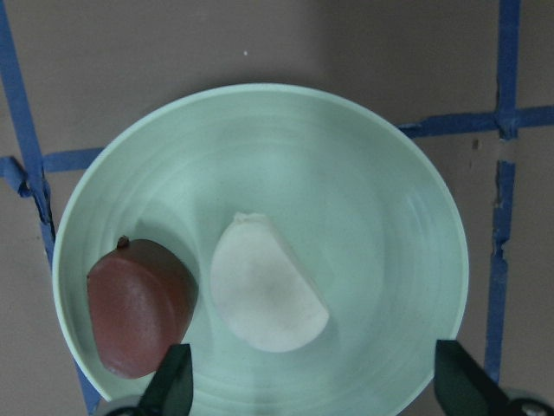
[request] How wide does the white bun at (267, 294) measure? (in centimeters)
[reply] My estimate is 4.3 cm.
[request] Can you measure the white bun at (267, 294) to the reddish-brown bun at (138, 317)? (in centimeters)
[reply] My estimate is 5.8 cm.
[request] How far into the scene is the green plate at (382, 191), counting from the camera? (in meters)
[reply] I'd estimate 0.200 m.
